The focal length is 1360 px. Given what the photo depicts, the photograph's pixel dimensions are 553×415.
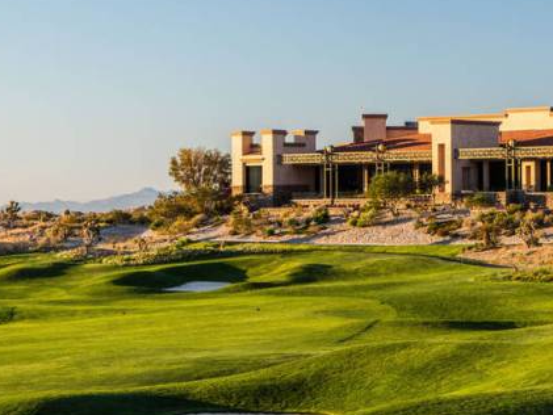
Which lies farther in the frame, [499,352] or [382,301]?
[382,301]

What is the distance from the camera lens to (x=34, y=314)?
46.0m

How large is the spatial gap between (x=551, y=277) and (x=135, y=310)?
16106 millimetres

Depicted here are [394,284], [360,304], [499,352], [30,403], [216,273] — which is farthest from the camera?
[216,273]

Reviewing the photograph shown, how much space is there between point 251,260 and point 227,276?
4.84 meters

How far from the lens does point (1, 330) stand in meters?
41.4

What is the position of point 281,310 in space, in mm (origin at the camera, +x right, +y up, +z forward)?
(165, -3261, 42916)

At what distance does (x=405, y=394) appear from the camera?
24988 millimetres

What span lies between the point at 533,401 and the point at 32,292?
3986cm

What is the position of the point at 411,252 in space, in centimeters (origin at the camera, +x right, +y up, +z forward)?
(712, -240, 7196)

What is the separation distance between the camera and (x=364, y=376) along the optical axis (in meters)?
26.3

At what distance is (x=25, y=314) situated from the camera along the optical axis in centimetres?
4604

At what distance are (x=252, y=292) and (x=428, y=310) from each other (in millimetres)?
11519

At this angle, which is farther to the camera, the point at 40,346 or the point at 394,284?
the point at 394,284

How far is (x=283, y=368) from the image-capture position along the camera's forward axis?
27186 millimetres

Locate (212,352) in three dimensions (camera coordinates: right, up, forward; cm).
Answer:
(-149, -337, 3145)

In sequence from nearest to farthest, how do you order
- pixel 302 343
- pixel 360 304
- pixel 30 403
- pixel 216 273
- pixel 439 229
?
1. pixel 30 403
2. pixel 302 343
3. pixel 360 304
4. pixel 216 273
5. pixel 439 229

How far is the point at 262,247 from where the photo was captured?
76768 mm

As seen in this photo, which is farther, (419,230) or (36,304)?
(419,230)

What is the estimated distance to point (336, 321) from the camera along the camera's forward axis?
3858 centimetres

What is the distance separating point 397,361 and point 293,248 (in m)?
46.9

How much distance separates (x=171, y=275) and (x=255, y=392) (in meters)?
35.6

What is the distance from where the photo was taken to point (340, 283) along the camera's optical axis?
5516 centimetres
